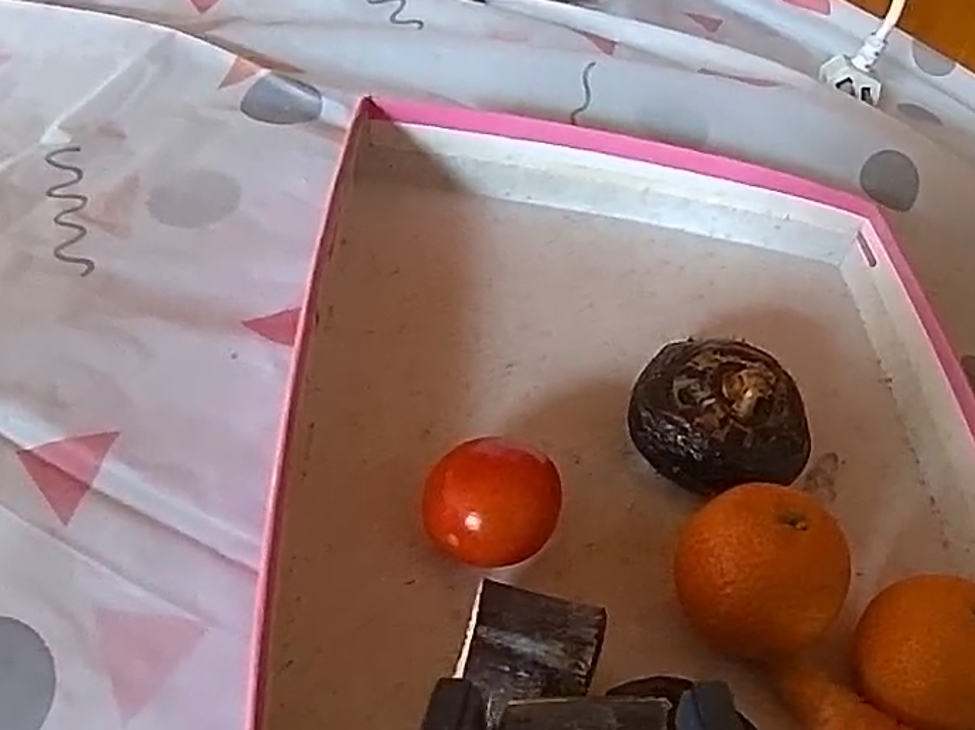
Input: How wide does the tomato measure, in inches?
Output: 1.1 inches
Input: Now find how far the dark fruit at x=719, y=420 is from the tomato at x=492, y=496. Report lengths in inches.
Output: 2.5 inches
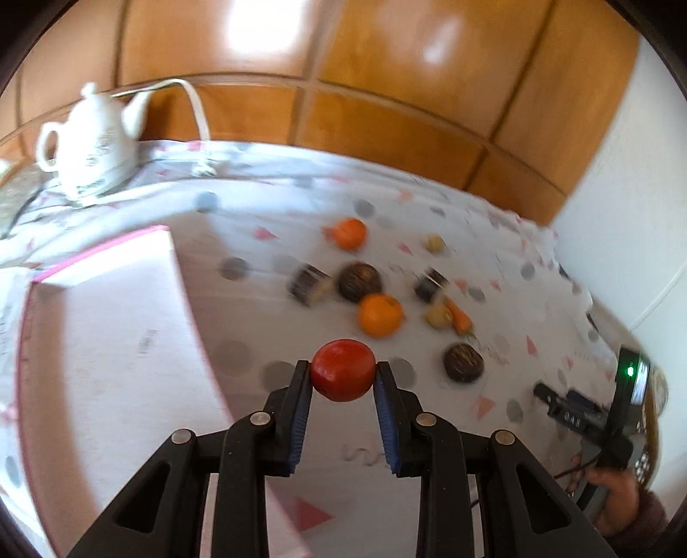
Input: How wide does the red tomato measure, in inches?
Output: 1.1 inches
